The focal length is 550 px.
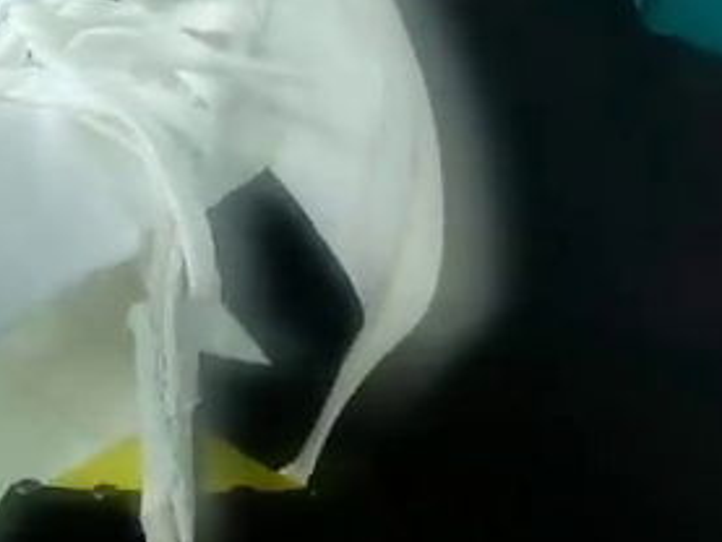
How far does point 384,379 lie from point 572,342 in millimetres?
67

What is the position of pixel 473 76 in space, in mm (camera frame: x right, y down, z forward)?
(46, -71, 199)

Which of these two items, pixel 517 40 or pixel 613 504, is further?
pixel 517 40

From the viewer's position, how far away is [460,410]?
0.18 metres

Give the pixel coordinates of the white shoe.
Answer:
(66, 170)

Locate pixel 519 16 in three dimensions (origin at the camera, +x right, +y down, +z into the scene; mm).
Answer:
(71, -98, 201)

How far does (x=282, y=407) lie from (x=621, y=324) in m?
0.12

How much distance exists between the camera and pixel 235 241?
19.5 cm

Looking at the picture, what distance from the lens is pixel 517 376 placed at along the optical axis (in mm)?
180

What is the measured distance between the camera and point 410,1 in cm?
20.7

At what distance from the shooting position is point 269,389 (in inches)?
7.31

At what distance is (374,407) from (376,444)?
1.2 cm

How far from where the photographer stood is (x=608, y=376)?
17.7 cm

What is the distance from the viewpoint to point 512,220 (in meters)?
0.19

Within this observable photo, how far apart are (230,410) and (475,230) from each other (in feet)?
0.34

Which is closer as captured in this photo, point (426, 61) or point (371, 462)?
point (371, 462)

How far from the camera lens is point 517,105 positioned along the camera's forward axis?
0.642ft
